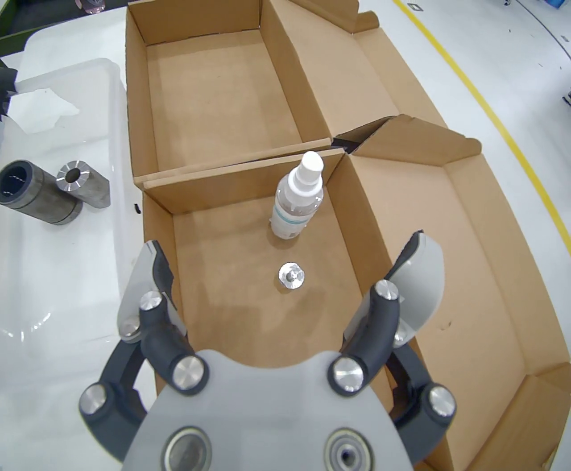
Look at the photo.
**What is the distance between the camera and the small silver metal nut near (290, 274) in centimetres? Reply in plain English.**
The camera sees the small silver metal nut near (290, 274) at a depth of 24.9 cm.

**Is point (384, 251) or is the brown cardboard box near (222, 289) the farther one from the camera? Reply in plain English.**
Measured from the camera, the farther of point (384, 251) and the brown cardboard box near (222, 289) is the brown cardboard box near (222, 289).

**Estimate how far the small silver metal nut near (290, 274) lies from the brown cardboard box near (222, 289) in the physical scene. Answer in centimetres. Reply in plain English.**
Between the brown cardboard box near (222, 289) and the small silver metal nut near (290, 274), the distance is 8.0 cm.

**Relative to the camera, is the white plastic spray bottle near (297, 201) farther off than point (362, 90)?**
No.

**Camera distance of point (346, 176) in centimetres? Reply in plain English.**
In this image, the depth of point (346, 176) is roughly 23.8 cm.

